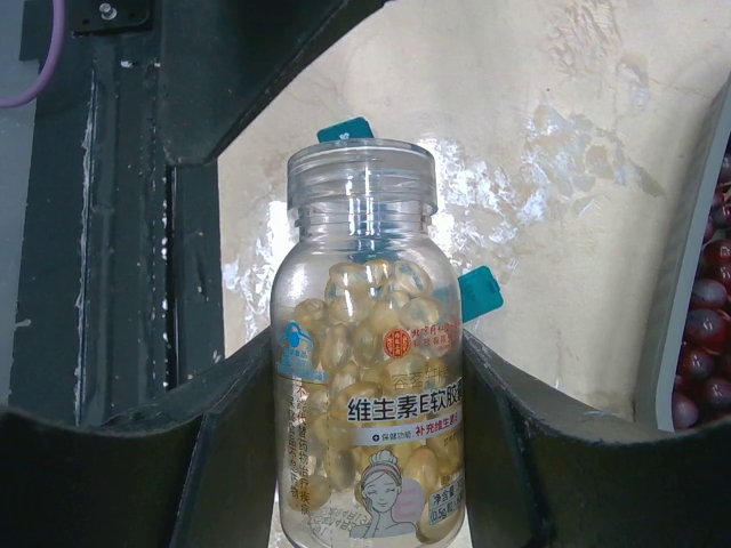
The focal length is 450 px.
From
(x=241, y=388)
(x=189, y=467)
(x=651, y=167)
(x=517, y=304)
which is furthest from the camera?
(x=651, y=167)

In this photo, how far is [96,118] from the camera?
36.9 centimetres

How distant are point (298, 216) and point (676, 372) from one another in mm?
256

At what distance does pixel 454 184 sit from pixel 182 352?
0.24 meters

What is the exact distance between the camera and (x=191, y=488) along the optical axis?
0.07 metres

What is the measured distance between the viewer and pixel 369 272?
0.10 meters

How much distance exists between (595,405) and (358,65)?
0.32 m

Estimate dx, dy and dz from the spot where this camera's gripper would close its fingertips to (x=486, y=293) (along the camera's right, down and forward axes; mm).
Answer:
(71, -10, 132)

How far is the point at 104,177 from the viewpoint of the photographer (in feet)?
1.17

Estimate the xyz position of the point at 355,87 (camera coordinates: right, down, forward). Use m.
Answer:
(-0.016, -0.161, 0.372)

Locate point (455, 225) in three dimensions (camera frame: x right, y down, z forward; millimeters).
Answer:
(60, -42, 337)

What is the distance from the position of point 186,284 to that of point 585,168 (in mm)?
316

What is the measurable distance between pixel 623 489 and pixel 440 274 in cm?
6.6

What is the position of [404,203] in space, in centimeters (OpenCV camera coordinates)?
(0.7, -1.9, 10.9)

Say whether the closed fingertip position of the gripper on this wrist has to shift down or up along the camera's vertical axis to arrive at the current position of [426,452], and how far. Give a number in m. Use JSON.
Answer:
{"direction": "down", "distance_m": 0.021}

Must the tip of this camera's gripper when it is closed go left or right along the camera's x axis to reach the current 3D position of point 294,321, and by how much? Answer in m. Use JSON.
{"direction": "left", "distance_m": 0.017}

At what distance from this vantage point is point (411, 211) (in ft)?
0.36

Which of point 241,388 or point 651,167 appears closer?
point 241,388

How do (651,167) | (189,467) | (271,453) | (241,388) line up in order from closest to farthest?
(189,467), (241,388), (271,453), (651,167)

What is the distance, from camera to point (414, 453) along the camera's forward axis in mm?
100

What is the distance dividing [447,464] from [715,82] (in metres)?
0.41

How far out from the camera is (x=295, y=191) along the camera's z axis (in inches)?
4.47

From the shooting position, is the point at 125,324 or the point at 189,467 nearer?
the point at 189,467

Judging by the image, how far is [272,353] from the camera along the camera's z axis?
0.378 feet

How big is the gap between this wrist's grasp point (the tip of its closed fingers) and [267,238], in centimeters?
21.5

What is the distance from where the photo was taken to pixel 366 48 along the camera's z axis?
382 mm

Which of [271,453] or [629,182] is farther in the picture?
[629,182]
